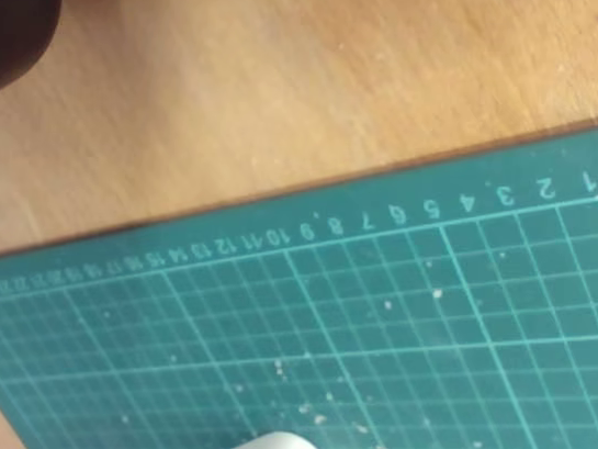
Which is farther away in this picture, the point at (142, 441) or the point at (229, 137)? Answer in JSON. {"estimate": "point at (142, 441)"}
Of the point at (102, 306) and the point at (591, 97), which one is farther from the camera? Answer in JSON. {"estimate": "point at (102, 306)"}
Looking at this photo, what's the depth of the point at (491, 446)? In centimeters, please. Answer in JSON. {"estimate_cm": 36.2}
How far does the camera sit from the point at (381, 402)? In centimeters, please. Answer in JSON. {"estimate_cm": 37.5}
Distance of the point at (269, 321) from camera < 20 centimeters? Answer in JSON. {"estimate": false}
